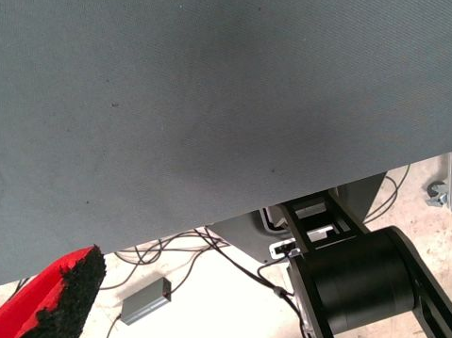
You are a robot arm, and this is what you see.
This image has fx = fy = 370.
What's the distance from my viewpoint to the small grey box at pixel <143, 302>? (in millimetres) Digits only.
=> 1397
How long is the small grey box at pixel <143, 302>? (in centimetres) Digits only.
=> 23.0
